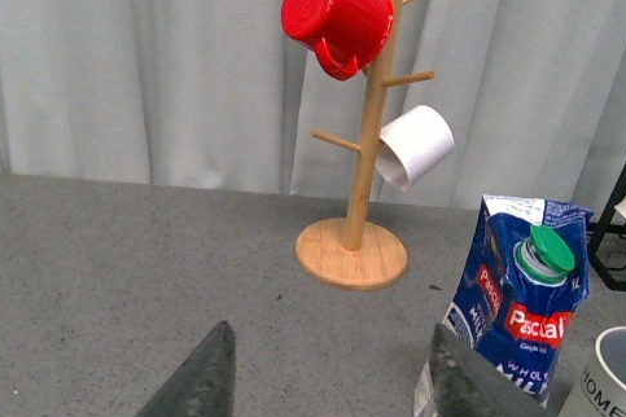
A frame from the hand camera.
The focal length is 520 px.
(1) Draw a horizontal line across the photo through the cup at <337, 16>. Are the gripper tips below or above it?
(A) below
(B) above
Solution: A
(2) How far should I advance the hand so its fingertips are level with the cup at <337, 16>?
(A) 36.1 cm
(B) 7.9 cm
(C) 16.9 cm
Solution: A
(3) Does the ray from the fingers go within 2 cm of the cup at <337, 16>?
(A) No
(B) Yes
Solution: A
